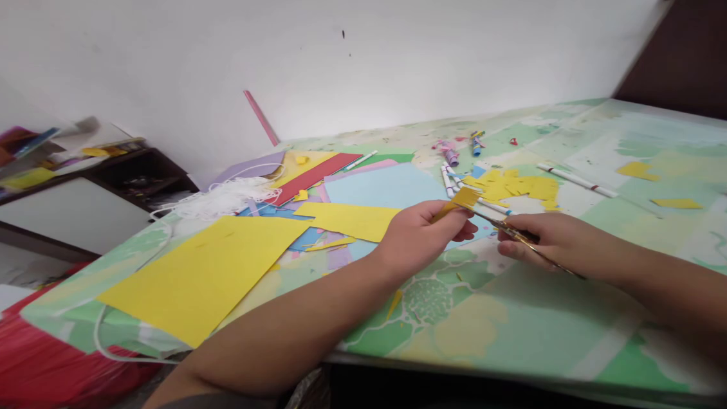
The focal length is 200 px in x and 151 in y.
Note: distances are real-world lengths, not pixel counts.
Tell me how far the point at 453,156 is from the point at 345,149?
0.360 metres

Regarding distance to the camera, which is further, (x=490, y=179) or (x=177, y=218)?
(x=177, y=218)

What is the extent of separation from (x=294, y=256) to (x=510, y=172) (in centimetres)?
42.1

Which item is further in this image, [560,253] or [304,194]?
[304,194]

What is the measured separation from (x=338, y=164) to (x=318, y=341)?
481mm

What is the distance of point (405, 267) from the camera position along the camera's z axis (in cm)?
16.0

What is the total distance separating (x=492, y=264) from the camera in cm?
22.3

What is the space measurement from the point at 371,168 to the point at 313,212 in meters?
0.201

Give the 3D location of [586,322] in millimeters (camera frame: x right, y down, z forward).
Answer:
(194, 136, 160)

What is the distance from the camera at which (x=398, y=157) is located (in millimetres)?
514

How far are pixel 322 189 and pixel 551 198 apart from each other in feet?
1.344

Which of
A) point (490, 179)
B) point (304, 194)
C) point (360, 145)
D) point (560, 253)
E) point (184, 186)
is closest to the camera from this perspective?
point (560, 253)

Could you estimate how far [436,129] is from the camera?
65.7 cm

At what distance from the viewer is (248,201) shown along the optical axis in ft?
1.516

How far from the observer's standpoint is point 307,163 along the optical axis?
604 millimetres

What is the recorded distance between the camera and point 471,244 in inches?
9.85

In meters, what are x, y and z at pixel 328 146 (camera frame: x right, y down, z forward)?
(-0.121, -0.274, 0.725)

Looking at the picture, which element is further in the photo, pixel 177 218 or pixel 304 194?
pixel 177 218

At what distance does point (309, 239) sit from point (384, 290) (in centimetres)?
19.4

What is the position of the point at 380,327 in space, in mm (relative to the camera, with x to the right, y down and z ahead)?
(18, 161, 202)

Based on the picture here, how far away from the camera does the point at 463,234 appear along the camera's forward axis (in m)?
0.193

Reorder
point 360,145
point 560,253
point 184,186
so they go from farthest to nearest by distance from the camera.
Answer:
point 184,186 > point 360,145 > point 560,253

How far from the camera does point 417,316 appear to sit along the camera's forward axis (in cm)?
20.0
